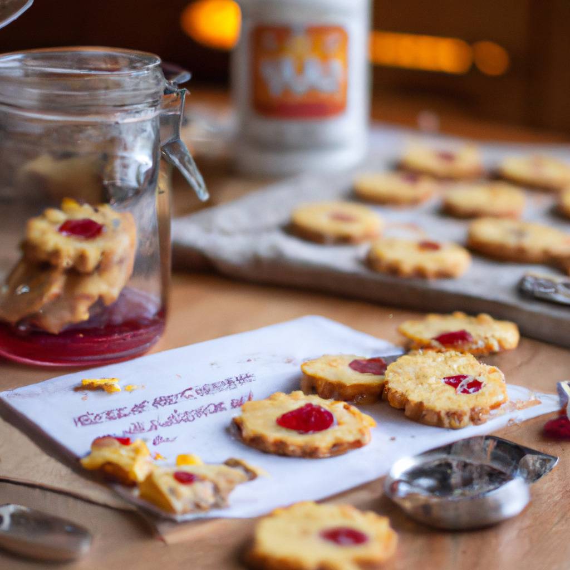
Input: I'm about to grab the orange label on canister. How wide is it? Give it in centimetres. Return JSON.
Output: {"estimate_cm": 6.6}
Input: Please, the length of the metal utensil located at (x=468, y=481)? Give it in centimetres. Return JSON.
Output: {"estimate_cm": 6.7}
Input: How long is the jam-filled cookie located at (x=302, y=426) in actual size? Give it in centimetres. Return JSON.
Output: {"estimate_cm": 5.8}
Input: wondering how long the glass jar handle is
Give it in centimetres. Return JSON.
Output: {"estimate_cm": 5.9}
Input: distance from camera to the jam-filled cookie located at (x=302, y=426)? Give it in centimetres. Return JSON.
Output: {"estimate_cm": 50.0}
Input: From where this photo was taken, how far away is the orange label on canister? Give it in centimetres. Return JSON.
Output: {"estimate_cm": 84.4}
